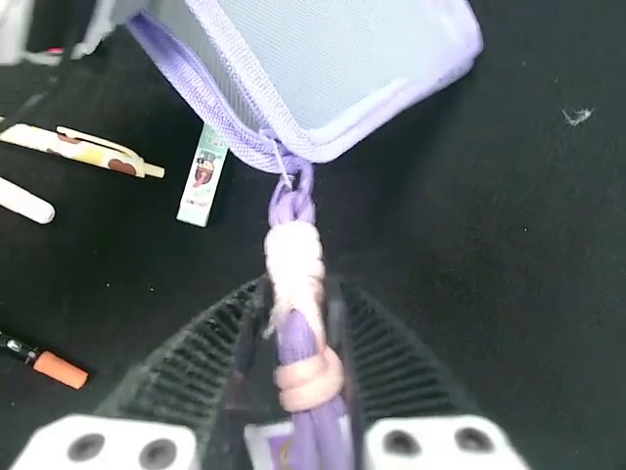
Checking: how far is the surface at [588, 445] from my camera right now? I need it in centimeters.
30.8 centimeters

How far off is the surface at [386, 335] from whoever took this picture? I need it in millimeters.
106 millimeters

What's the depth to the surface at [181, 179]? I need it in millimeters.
262 millimeters

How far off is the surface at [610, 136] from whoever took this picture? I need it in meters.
0.318 meters

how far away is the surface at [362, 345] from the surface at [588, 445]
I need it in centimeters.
30.2 centimeters

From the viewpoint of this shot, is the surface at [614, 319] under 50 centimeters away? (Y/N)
Y

